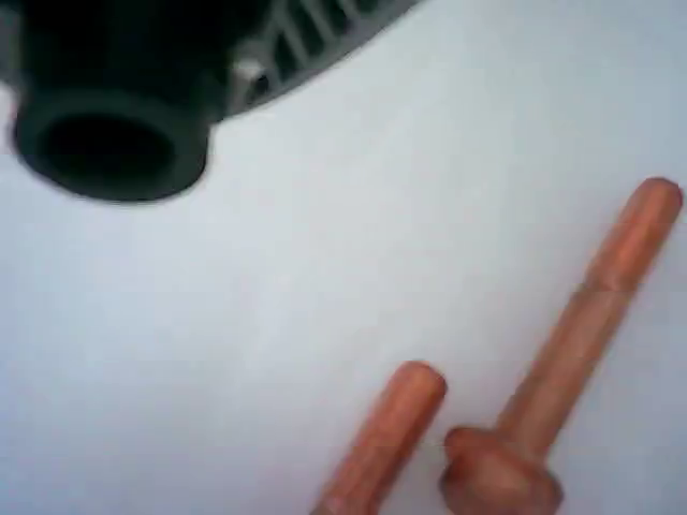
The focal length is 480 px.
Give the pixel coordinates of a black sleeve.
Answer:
[107, 122]

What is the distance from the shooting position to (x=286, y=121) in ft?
0.602

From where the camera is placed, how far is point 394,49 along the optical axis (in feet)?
0.584
